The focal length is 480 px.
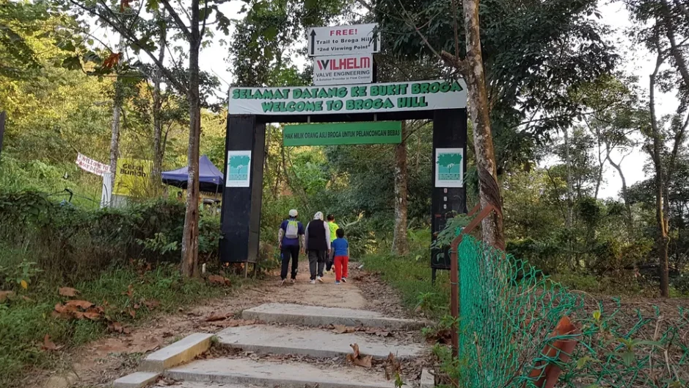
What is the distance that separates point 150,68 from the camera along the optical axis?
10.7 m

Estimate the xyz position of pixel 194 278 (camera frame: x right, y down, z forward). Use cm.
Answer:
(-244, 137, 773)

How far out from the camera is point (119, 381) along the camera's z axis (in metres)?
3.88

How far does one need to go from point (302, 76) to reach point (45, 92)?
12.9m

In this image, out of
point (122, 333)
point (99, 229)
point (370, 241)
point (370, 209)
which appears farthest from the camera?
point (370, 241)

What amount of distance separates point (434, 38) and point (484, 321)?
6779 millimetres

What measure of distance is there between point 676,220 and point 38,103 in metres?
23.8

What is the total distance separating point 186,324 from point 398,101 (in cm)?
515

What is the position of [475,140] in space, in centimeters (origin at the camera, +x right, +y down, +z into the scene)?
(161, -66, 590)

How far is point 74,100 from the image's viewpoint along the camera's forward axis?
21.0 meters

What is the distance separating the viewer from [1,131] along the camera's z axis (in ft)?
26.1

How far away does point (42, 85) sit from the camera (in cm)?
1849

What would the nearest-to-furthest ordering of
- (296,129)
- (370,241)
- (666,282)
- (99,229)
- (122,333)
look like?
(122,333)
(99,229)
(296,129)
(666,282)
(370,241)

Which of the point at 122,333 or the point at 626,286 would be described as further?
the point at 626,286

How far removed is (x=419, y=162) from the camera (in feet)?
51.5

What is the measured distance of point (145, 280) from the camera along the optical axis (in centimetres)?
703

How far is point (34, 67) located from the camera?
7.68m

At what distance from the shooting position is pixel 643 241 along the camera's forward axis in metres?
11.9

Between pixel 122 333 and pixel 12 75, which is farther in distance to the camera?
pixel 12 75

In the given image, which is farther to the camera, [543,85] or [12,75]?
[12,75]

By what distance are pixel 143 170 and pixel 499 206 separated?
8.60m

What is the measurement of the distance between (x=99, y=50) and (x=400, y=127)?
5020 mm

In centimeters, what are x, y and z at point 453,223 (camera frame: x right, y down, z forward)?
(144, 39, 626)
